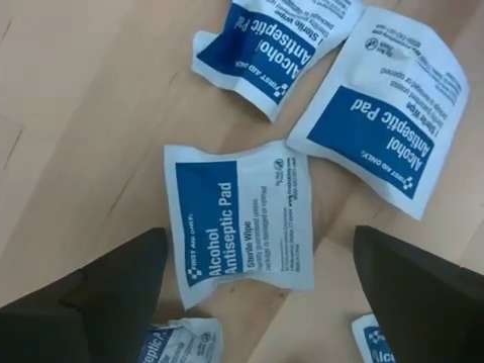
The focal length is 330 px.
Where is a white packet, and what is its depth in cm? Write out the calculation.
Position in the image: (378, 122)
Edge pixels: (356, 174), (436, 35)
Span in the image = sqrt((436 - 356)^2 + (174 - 35)^2) = 160 px
Actual span: about 4.8 cm
Distance = focal length * actual span / span in the image = 330 * 4.8 / 160 = 9.9 cm
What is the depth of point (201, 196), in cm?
10.6
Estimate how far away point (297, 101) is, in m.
0.106
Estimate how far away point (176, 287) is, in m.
0.111
